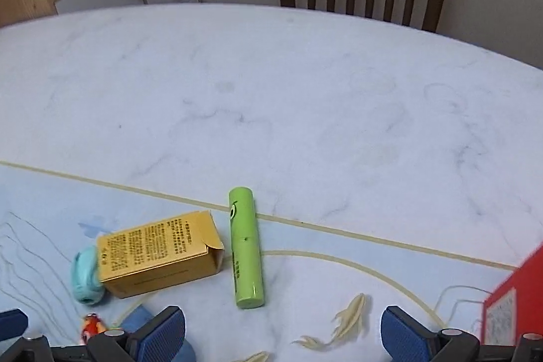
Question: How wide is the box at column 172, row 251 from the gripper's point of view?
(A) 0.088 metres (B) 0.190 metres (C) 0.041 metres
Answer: C

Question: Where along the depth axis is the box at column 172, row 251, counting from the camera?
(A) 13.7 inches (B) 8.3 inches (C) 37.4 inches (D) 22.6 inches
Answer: B

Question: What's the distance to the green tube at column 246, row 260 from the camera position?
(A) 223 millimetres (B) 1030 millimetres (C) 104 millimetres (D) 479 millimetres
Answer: A

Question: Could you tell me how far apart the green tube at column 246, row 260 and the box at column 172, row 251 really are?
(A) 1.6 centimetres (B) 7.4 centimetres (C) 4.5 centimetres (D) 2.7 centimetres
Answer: C

